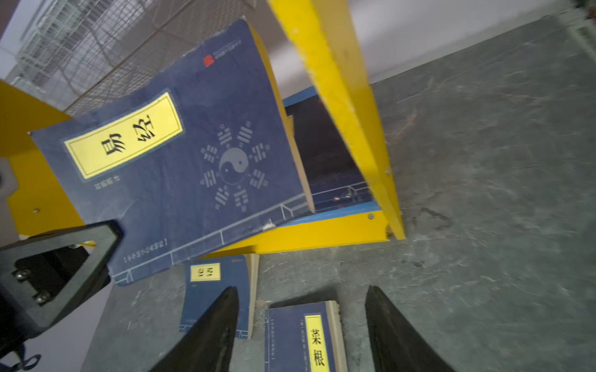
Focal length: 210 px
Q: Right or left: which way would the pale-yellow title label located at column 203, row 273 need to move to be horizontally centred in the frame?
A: Right
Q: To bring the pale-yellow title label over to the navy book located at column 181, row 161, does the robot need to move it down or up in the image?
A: Up
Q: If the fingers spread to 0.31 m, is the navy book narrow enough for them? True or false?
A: True
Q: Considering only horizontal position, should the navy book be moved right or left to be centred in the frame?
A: Right
